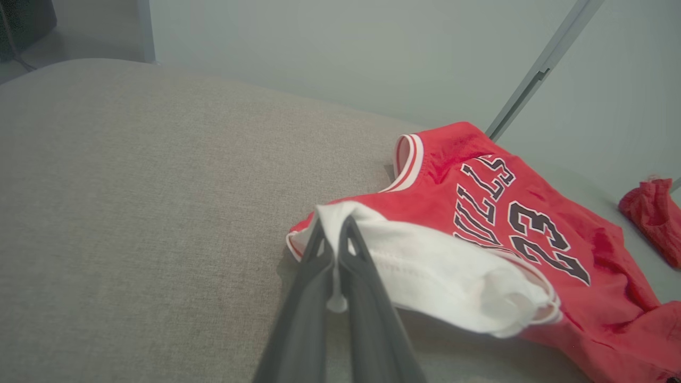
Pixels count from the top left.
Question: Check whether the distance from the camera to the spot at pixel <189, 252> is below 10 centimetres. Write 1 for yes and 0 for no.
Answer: 0

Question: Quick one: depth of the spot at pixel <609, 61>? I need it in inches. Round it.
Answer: 26 inches

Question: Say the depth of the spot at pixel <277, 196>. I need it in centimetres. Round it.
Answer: 23 centimetres

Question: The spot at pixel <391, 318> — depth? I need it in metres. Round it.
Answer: 0.06 metres

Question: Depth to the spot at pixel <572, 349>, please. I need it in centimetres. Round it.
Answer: 18 centimetres

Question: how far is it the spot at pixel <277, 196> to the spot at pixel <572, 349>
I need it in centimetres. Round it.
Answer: 25 centimetres

